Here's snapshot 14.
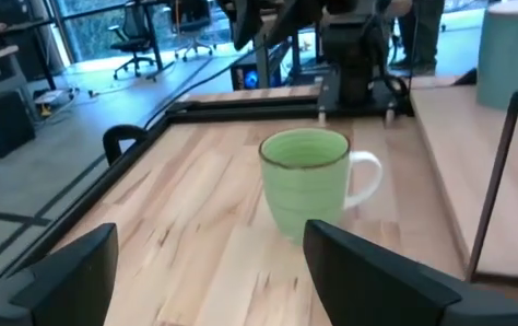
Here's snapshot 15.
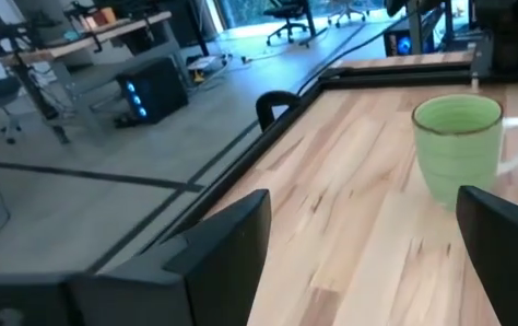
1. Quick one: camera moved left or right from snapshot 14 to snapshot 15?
Left.
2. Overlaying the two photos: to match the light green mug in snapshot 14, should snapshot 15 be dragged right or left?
Left.
